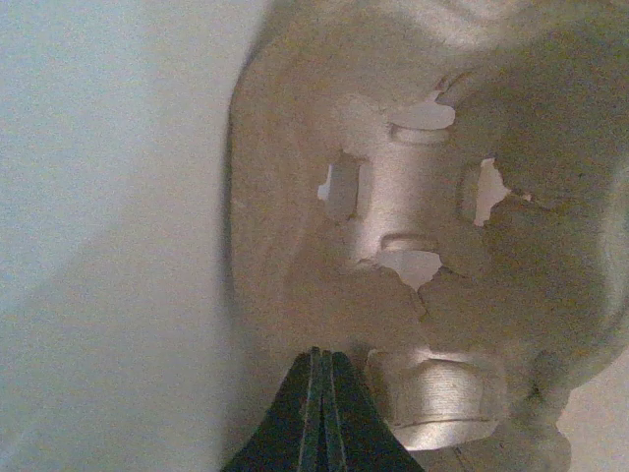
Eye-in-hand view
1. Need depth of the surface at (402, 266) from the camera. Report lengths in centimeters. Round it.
Its depth is about 15 cm.
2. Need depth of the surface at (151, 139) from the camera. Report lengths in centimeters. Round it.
Its depth is about 10 cm.
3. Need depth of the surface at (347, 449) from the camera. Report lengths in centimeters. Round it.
Its depth is about 6 cm.
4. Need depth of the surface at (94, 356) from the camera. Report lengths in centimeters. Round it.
Its depth is about 11 cm.
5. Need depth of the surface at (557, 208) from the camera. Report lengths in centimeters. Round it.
Its depth is about 12 cm.
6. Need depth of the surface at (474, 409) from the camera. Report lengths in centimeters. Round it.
Its depth is about 11 cm.
